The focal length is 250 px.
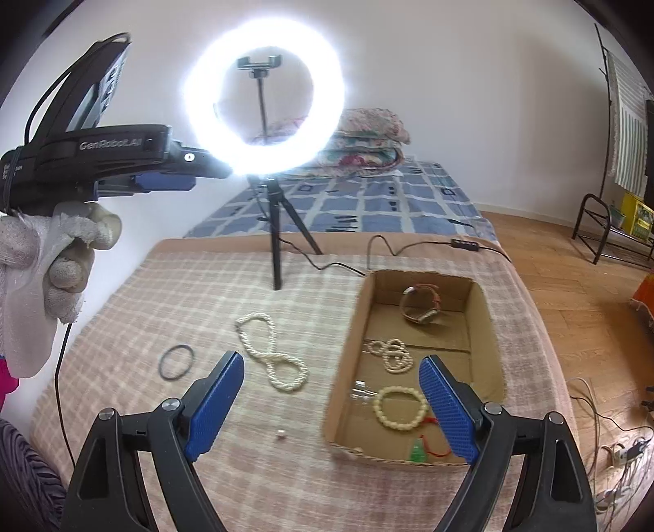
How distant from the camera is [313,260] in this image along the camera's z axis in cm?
52.2

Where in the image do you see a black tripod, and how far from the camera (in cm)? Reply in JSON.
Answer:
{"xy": [278, 229], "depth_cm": 44.8}

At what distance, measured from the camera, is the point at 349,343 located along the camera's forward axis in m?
0.278

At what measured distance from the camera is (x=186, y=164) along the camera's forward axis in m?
0.128

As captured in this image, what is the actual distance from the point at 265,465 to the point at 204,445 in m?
0.209

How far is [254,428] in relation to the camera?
0.832ft

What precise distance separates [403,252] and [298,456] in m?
0.427

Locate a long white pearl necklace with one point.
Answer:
[272,356]

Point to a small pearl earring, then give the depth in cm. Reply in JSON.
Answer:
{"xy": [281, 435], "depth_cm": 24.4}

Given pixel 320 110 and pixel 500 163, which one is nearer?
pixel 320 110

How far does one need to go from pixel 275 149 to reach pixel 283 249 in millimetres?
254

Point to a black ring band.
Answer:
[177,362]

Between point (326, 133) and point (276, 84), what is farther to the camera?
point (276, 84)

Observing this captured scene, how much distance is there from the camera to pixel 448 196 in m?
0.843

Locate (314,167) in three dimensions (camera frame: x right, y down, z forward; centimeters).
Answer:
(-6.6, -54.8, 109.2)

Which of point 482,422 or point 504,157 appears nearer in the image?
point 482,422

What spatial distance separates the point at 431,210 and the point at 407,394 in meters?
0.637

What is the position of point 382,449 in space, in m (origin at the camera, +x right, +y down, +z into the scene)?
(0.056, 0.172, 0.218)

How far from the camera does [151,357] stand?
13.45 inches

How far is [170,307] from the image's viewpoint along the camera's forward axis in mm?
441

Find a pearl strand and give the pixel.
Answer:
[393,354]

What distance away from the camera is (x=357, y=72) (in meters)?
1.095

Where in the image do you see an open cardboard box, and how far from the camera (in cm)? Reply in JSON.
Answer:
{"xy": [491, 327], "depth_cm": 25.9}
